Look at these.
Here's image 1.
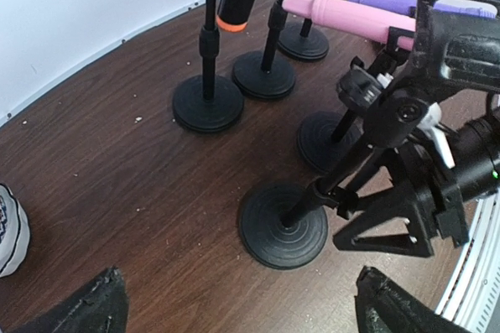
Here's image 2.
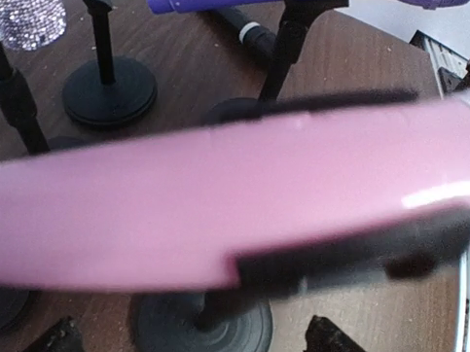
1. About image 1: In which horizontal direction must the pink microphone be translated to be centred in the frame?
left
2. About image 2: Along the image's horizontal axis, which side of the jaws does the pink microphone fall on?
right
